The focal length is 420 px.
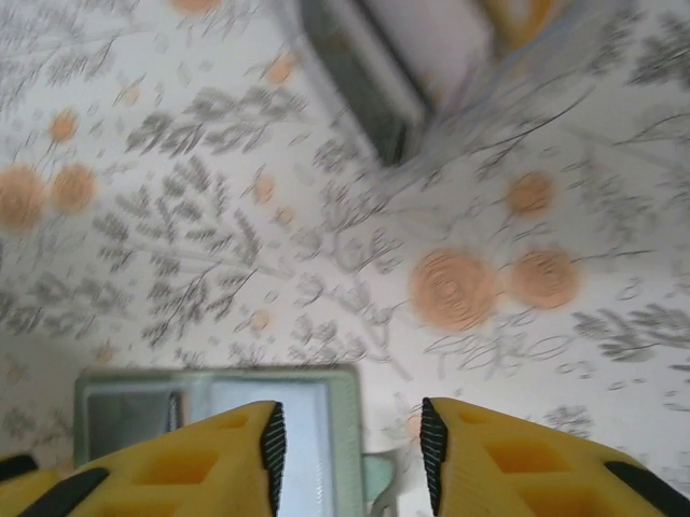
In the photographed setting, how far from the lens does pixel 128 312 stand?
0.232 meters

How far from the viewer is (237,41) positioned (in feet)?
0.738

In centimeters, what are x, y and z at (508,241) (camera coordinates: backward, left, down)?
(-19.2, -7.3, -0.7)

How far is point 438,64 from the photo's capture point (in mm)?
136

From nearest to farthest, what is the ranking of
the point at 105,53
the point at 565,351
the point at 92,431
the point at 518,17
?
1. the point at 518,17
2. the point at 565,351
3. the point at 92,431
4. the point at 105,53

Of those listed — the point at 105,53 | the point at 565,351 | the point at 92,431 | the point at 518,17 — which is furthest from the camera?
the point at 105,53

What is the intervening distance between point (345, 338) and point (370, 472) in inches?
2.55

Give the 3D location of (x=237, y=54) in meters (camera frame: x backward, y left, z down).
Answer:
(-0.225, 0.059, -0.110)

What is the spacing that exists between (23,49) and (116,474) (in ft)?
0.988

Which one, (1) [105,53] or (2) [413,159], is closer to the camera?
(2) [413,159]

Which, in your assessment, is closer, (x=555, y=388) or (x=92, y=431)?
(x=555, y=388)

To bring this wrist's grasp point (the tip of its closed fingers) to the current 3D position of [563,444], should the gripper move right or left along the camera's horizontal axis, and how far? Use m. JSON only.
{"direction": "right", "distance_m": 0.034}

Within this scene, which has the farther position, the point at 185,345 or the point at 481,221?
the point at 185,345

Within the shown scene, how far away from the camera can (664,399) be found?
17.6 centimetres

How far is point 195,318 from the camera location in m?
0.223

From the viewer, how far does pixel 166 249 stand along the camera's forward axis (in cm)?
22.9

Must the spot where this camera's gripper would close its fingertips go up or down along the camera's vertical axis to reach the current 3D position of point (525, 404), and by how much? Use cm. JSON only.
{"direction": "down", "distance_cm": 3.0}

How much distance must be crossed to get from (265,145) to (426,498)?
19.0 centimetres

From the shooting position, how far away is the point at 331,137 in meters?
0.212

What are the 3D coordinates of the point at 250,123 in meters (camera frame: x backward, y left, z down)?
(-0.221, 0.051, -0.071)

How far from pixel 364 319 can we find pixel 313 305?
0.088ft

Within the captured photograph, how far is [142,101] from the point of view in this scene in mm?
236

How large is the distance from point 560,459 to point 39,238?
0.286 m

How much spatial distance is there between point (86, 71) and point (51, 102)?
30mm

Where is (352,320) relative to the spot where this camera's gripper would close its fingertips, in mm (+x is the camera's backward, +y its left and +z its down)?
(-112, -1, -5)

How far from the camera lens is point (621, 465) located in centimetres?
6.1

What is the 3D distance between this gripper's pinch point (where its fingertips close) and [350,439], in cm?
12.2
